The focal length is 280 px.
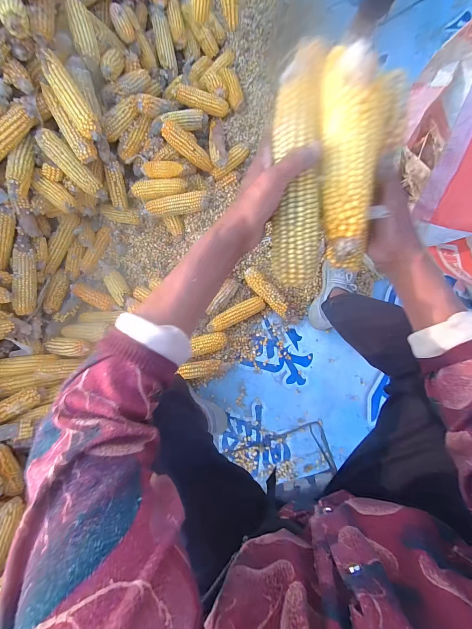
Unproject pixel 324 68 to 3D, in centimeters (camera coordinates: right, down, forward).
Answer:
(7.5, -21.0, 24.1)

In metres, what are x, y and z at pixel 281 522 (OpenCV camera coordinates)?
(0.058, 0.267, 0.363)

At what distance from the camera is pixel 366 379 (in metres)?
0.73

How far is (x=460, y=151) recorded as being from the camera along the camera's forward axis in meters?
0.38

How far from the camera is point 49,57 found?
1.844 ft

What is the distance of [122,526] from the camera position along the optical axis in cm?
16.2

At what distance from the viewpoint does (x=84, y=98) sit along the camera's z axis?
0.61 metres

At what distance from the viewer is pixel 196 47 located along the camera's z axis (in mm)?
794

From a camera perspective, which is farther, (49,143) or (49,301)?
(49,301)

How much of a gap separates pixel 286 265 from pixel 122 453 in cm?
23.2

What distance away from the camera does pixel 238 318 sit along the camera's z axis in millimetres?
733

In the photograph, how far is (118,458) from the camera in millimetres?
193

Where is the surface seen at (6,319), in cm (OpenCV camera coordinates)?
(-56.9, 1.2, 70.1)

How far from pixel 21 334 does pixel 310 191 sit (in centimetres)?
78.5

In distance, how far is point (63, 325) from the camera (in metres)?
0.79

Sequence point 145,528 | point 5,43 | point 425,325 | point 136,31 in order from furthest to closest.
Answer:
point 136,31, point 5,43, point 425,325, point 145,528

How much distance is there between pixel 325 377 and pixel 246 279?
333 mm

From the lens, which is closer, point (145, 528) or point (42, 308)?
point (145, 528)

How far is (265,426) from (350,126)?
668 mm

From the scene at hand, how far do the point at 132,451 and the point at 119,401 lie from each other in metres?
0.04

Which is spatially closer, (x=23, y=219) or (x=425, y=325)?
(x=425, y=325)

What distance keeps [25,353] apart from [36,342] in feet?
0.12

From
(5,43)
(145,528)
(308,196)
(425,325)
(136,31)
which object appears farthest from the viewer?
(136,31)
